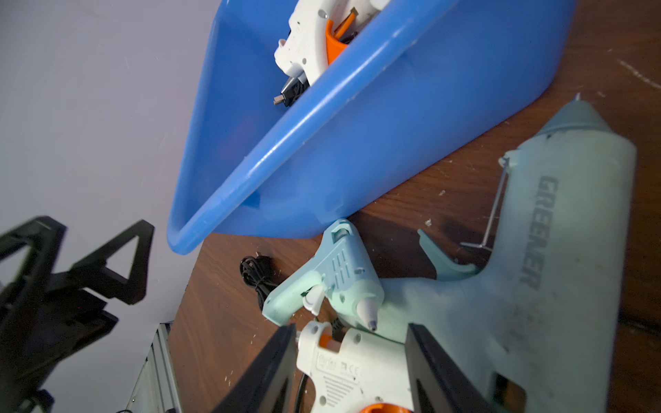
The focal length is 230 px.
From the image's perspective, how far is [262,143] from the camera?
11.1cm

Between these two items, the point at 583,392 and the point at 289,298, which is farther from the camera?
the point at 289,298

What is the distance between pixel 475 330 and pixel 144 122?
590 millimetres

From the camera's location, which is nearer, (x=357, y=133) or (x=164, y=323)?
(x=357, y=133)

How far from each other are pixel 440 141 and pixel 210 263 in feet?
1.46

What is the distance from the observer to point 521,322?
0.09 metres

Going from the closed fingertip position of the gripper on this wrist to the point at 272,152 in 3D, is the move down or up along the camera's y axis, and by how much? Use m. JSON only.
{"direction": "up", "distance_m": 0.075}

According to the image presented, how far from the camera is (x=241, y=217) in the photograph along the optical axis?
0.547 feet

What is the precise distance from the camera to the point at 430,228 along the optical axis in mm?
178

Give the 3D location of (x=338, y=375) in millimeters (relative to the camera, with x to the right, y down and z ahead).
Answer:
(-2, 91, 135)

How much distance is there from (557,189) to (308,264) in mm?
157

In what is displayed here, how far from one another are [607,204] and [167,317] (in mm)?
721

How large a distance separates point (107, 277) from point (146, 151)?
0.31 m

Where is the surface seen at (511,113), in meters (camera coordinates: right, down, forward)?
(0.111, -0.058, 0.151)

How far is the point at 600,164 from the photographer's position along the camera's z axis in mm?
88

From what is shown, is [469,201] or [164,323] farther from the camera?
[164,323]

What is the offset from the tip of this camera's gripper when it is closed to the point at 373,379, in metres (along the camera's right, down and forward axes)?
(0.012, 0.035, 0.030)

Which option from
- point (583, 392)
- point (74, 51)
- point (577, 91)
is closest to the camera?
point (583, 392)

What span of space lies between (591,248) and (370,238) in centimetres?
14.4

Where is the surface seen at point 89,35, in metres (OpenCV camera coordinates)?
(-0.416, -0.264, 0.379)

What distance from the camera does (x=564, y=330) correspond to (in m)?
0.08

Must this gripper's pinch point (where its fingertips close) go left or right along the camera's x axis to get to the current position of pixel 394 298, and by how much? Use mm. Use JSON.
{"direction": "right", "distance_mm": 25}

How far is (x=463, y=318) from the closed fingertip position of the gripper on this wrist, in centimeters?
5.0

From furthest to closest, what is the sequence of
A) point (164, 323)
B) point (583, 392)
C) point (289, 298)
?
1. point (164, 323)
2. point (289, 298)
3. point (583, 392)

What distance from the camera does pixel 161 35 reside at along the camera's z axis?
0.44 m

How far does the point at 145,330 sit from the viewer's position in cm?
52.0

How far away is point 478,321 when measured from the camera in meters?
0.10
